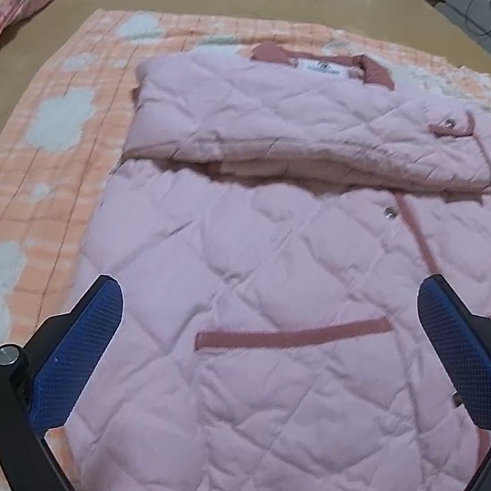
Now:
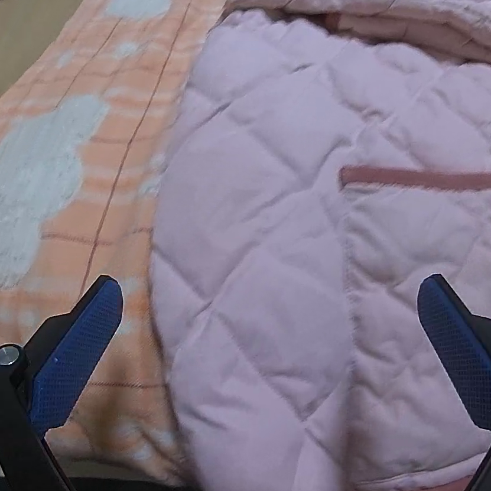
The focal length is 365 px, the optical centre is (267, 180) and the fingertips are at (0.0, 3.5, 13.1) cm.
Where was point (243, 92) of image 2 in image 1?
[123, 266]
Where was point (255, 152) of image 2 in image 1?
[127, 327]
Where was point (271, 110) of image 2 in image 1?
[143, 284]
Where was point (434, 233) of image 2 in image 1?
[269, 387]
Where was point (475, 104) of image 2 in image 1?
[339, 248]
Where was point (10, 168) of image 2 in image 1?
out of view
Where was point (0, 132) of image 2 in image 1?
out of view
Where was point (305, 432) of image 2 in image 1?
out of view
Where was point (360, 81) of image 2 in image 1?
[226, 243]
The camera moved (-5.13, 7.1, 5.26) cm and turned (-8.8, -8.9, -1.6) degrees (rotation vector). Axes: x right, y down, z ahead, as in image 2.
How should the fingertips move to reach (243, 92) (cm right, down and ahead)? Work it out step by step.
Match in image 1: (123, 266)
Lens distortion: too large to triangulate
Estimated depth ≈ 20.6 cm
Right of the camera = (x - centre x) × depth / focal length = (243 - 267) × 20.6 / 365 = -1.4 cm
Down from the camera = (y - centre y) × depth / focal length = (92 - 180) × 20.6 / 365 = -5.0 cm
From the fingertips = (right, down, depth) - fingertips = (-1.4, -5.0, 20.6) - (0.0, 3.5, 13.1) = (-1.4, -8.5, 7.5) cm
Is that point where the fingertips would close? no
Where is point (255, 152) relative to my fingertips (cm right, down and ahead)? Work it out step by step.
Match in image 1: (127, 327)
Lens distortion: too large to triangulate
Estimated depth ≈ 17.8 cm
Right of the camera = (x - centre x) × depth / focal length = (255 - 267) × 17.8 / 365 = -0.6 cm
Down from the camera = (y - centre y) × depth / focal length = (152 - 180) × 17.8 / 365 = -1.4 cm
From the fingertips = (right, down, depth) - fingertips = (-0.6, -1.4, 17.8) - (0.0, 3.5, 13.1) = (-0.6, -4.9, 4.7) cm
Is that point where the fingertips would close? no
